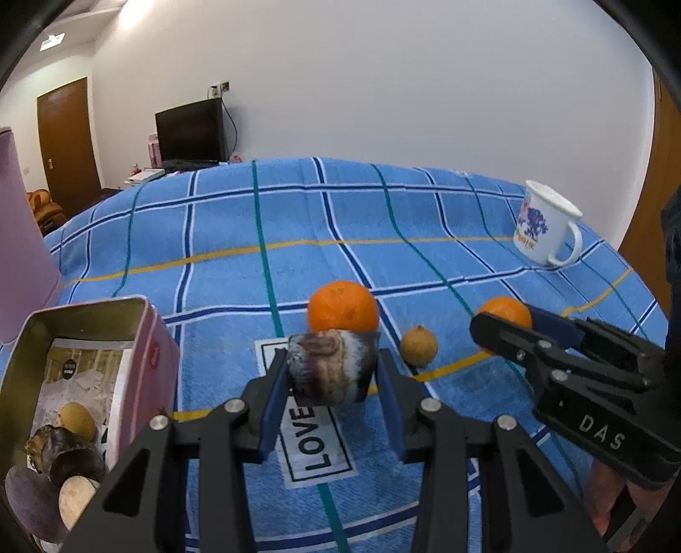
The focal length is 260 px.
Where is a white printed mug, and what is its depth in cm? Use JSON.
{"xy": [544, 227], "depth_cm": 25.2}
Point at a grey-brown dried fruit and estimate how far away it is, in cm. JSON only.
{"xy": [330, 368], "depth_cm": 10.7}
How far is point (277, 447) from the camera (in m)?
0.12
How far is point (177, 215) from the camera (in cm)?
24.1
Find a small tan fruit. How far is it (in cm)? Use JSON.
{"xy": [419, 346], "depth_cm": 15.3}
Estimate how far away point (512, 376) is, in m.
0.15
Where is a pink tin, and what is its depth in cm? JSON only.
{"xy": [157, 353], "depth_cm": 12.1}
